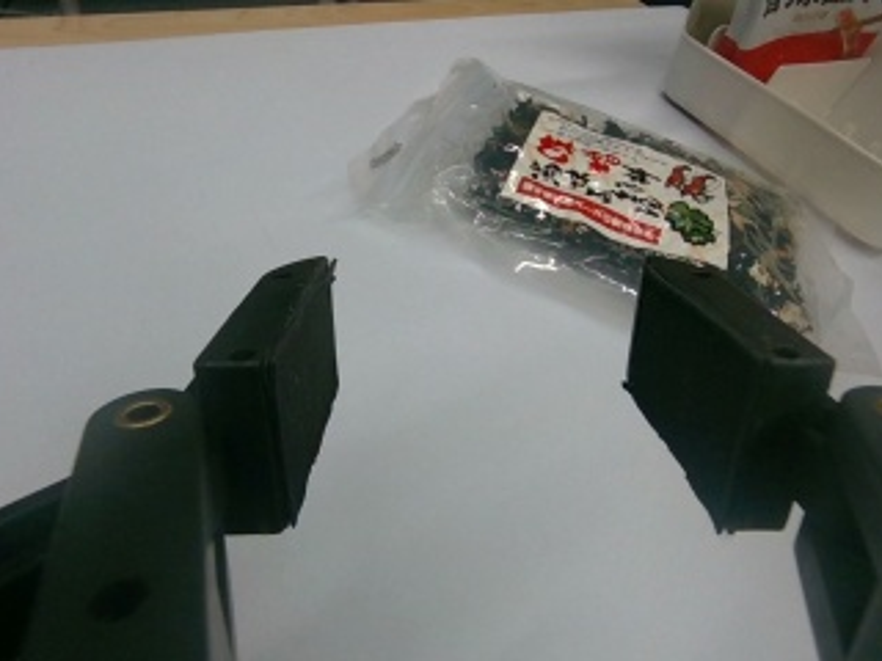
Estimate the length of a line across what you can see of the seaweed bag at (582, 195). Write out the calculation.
Physical span ≈ 27.6 cm
Endpoints: (396, 123), (846, 297)
Span in the image = √((846 − 396)² + (297 − 123)²) = 482 px
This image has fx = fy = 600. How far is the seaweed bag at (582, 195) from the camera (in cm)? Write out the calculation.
Depth = focal length × physical span / span in the image = 600 × 27.6 / 482 = 34.4 cm
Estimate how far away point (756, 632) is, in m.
0.209
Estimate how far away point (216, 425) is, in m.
0.078
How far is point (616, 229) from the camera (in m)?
0.312
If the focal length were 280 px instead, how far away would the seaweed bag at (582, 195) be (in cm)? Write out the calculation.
Depth = focal length × physical span / span in the image = 280 × 27.6 / 482 = 16.0 cm
